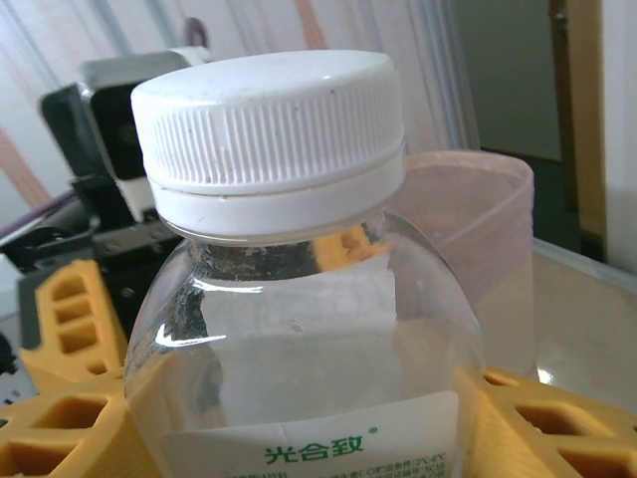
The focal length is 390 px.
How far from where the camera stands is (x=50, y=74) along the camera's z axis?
57.2cm

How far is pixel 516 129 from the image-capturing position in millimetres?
2667

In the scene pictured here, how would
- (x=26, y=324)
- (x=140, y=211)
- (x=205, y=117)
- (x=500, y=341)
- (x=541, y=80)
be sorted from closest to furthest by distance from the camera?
(x=205, y=117)
(x=26, y=324)
(x=140, y=211)
(x=500, y=341)
(x=541, y=80)

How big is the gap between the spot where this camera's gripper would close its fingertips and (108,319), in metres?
0.078

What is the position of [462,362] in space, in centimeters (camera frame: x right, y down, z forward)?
(2.5, 2.2, 6.7)

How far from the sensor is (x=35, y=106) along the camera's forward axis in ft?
1.896

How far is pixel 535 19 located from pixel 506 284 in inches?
91.01

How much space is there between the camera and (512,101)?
8.392 feet

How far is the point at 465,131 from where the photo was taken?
0.820m

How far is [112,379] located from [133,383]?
0.055 ft

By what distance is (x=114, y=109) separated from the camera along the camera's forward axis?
144mm

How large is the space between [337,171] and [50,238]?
0.264 meters

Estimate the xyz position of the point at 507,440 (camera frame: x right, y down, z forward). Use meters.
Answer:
(0.030, 0.032, 0.060)

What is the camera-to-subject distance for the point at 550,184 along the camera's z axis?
231.4cm

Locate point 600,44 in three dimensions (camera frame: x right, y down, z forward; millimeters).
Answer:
(426, -288, 583)

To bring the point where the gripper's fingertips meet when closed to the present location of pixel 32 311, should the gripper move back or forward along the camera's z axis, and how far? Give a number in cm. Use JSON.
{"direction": "forward", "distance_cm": 3.6}

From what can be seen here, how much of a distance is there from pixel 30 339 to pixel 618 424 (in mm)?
150

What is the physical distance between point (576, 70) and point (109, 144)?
2.400ft

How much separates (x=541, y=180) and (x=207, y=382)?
9.017ft

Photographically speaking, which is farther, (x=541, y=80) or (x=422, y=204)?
(x=541, y=80)

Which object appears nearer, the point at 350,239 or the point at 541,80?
the point at 350,239

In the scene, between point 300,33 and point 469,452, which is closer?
point 469,452

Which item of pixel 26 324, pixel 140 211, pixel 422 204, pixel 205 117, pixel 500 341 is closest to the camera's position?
pixel 205 117

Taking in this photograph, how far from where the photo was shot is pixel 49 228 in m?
0.253

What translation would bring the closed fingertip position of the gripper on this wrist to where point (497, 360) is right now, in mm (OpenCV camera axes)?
(226, 122, 394)

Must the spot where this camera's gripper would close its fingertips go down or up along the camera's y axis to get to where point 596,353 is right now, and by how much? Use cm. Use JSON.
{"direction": "down", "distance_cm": 13.2}

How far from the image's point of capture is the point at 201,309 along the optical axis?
6.5cm
